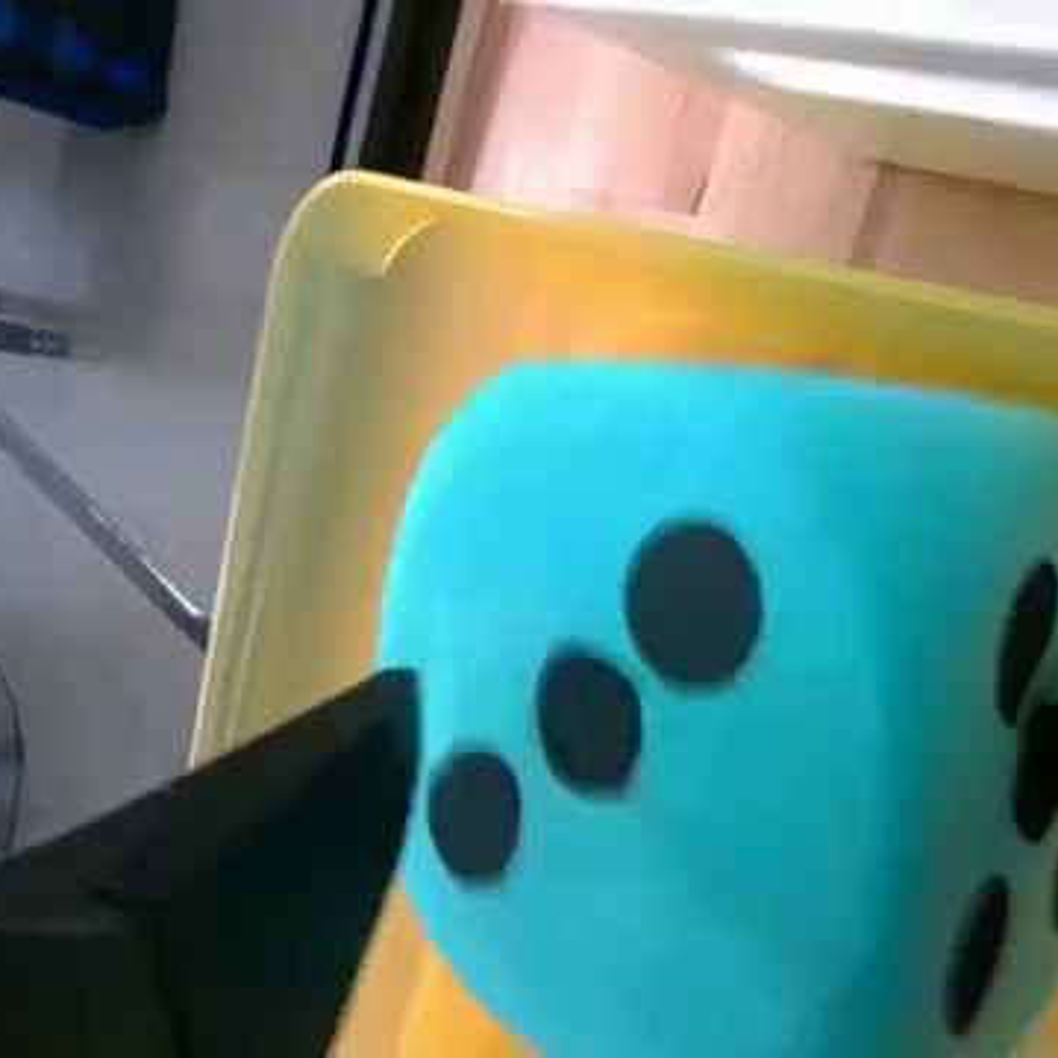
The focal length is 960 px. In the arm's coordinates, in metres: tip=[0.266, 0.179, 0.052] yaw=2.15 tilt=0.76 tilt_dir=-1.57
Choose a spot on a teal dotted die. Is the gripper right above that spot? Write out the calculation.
Teal dotted die: pixel (762, 583)
Going straight down, the gripper lands at: (737, 703)
Error right in the image ~ 0.014 m
Error up in the image ~ 0.015 m
Image right, in the arm's axes = (cos(yaw), sin(yaw)) = (cos(2.15), sin(2.15)) = (-0.547, 0.837)
Image up, in the arm's axes = (-sin(yaw), cos(yaw)) = (-0.837, -0.547)
Move = error right * image right + error up * image up = 0.014 * (-0.547, 0.837) + 0.015 * (-0.837, -0.547) = (-0.020, 0.004) m
New position = tip + move = (0.266, 0.179) + (-0.020, 0.004) = (0.246, 0.183) m
Distance to move = sqrt((-0.020)**2 + 0.004**2) = 0.02040 m
Lined up (within 0.02 m)? 0.02040 >= 0.02, so no
